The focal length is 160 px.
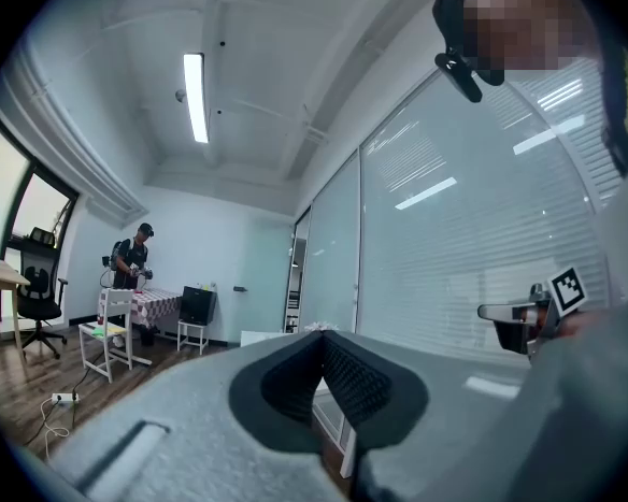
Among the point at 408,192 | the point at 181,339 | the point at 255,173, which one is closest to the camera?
the point at 408,192

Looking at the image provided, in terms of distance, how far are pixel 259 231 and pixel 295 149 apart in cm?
158.9

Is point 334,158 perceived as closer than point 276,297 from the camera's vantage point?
Yes

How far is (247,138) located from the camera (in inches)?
97.20

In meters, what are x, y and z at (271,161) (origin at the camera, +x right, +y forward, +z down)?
(-0.890, 3.090, -1.849)

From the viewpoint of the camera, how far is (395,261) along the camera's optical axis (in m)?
0.770

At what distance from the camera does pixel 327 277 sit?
142.3cm

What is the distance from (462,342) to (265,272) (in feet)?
8.981

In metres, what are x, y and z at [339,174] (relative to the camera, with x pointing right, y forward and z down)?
(0.265, 1.635, -0.821)

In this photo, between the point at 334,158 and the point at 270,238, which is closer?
the point at 334,158

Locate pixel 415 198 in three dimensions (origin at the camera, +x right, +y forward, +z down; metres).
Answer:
(0.503, 0.705, -0.266)

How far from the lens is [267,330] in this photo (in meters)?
2.568

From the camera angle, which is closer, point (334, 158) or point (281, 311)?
point (334, 158)

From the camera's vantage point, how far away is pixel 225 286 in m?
2.491

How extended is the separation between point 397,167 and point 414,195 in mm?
260

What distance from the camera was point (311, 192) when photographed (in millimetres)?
2411

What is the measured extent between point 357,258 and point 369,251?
0.109 metres

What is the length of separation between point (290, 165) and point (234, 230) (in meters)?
1.641

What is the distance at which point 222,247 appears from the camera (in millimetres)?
2590

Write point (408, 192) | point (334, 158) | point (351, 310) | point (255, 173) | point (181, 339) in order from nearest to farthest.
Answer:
point (408, 192)
point (351, 310)
point (334, 158)
point (181, 339)
point (255, 173)

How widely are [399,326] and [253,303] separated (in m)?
2.460

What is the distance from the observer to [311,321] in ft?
5.091

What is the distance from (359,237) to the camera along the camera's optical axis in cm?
107.8
